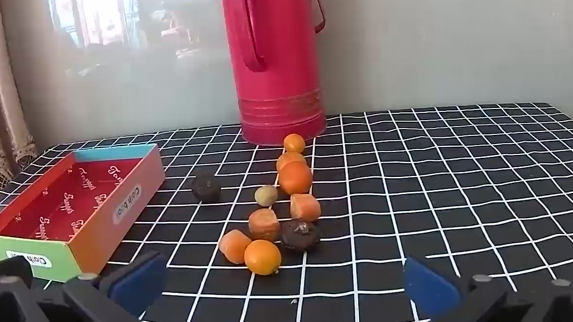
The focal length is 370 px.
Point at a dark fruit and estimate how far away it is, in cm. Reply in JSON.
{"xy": [298, 234], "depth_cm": 33.6}
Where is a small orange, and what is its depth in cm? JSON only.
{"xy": [263, 256], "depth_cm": 30.9}
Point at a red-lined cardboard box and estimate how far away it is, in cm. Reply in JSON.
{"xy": [68, 223], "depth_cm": 42.6}
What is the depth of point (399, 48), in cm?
62.8
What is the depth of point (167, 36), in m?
0.66
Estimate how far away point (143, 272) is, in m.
0.11
